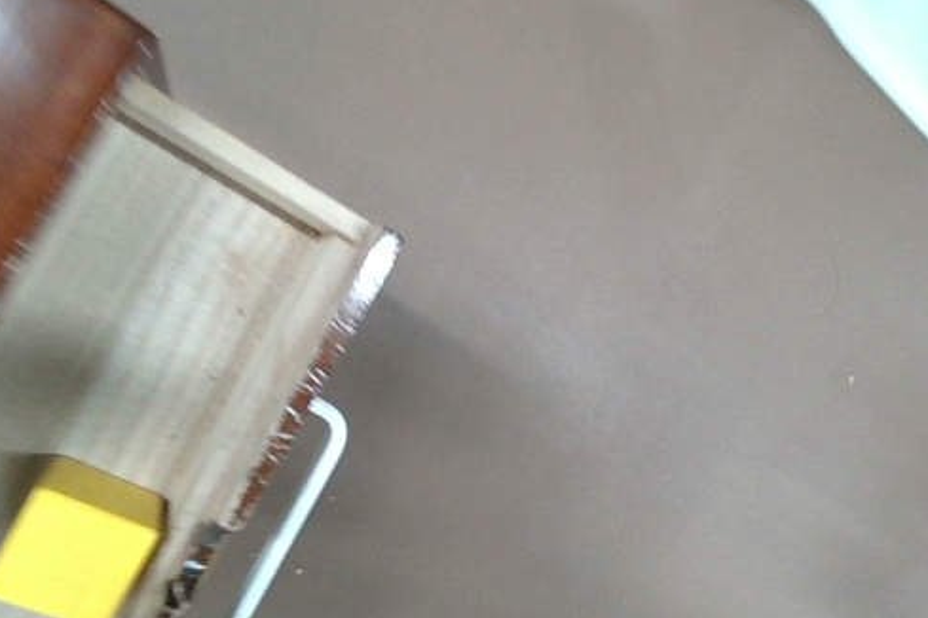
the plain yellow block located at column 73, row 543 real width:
5.3 cm
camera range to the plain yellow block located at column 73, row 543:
29.5 cm
